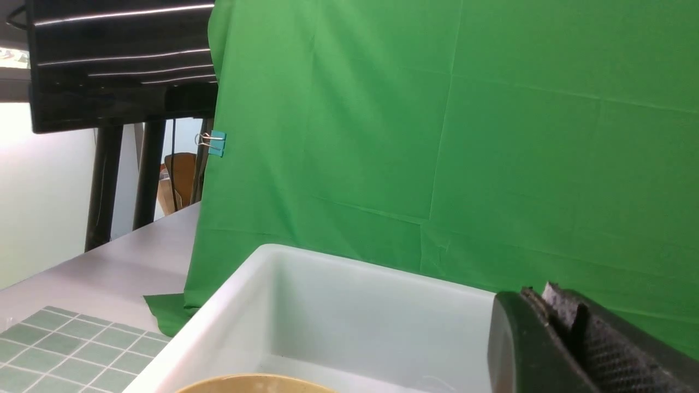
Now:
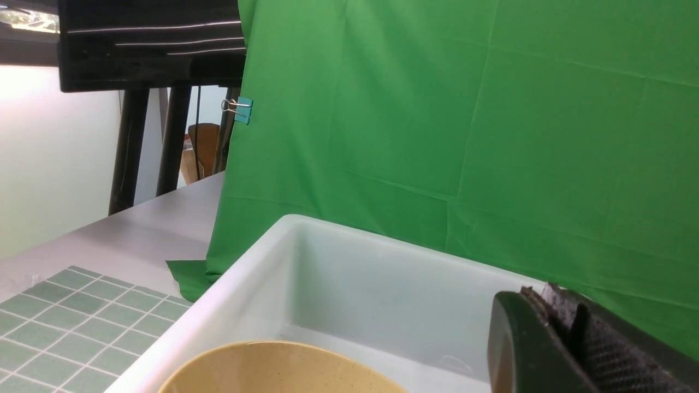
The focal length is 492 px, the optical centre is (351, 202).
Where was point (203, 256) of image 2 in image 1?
[181, 290]
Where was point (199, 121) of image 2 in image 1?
[174, 151]
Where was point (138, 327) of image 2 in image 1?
[116, 365]
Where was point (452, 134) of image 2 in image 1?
[422, 159]
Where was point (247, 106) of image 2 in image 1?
[220, 139]
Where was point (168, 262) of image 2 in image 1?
[145, 297]
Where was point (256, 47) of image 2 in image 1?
[228, 82]
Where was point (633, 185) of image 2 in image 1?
[595, 202]
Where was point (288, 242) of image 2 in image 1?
[265, 272]
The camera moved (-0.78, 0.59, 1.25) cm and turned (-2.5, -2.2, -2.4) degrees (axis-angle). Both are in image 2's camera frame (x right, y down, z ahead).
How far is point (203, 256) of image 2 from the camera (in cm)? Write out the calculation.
Same point in image 1: (181, 290)
Lens distortion: small
With the camera's turn undone = (181, 290) rotated by (2.5, 2.2, 2.4) degrees = (200, 260)
Shift in y = 260 − 256 = 4 px, too small to triangulate
Depth by eye ≈ 74.6 cm
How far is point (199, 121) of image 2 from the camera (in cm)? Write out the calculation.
Same point in image 1: (174, 151)
Lens distortion: small
With the camera's turn undone = (174, 151) rotated by (2.5, 2.2, 2.4) degrees = (197, 123)
Shift in x = 197 − 199 = -2 px, too small to triangulate
Depth by eye ≈ 191.1 cm
